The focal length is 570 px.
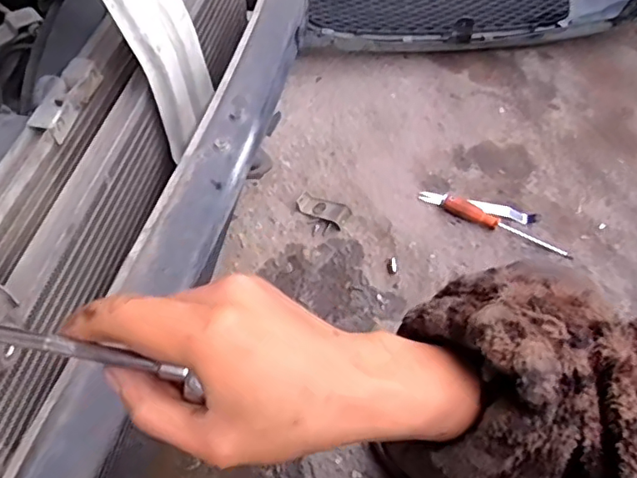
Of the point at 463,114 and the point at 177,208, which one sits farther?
the point at 463,114

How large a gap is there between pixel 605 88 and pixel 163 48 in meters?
1.229

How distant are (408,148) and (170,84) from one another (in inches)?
34.28

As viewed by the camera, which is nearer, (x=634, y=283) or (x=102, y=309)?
(x=102, y=309)

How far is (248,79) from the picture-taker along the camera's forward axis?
52.8cm

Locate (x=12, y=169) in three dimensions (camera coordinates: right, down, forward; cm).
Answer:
(-19.0, -4.3, 35.3)

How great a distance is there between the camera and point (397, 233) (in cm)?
109.6

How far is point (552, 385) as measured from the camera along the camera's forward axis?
0.259 meters

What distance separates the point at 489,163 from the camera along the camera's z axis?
3.899ft

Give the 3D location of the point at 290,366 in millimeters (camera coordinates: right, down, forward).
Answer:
(-12, 53, 242)

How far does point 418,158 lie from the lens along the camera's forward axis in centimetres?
121.3

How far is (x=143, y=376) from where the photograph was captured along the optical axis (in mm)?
253

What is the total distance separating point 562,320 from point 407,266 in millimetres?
774

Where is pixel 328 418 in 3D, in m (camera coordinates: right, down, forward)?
(0.005, 0.077, 0.250)

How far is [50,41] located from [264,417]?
0.364 meters

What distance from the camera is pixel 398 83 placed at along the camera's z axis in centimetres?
135.4

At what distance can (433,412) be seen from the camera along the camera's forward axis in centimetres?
27.1

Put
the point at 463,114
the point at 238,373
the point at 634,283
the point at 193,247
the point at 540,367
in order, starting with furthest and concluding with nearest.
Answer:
1. the point at 463,114
2. the point at 634,283
3. the point at 193,247
4. the point at 540,367
5. the point at 238,373

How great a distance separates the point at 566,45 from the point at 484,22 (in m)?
0.214

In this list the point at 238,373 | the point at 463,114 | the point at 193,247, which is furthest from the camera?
the point at 463,114

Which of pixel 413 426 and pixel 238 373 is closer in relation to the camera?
pixel 238 373

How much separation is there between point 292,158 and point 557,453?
38.54 inches

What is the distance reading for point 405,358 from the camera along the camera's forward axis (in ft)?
0.938
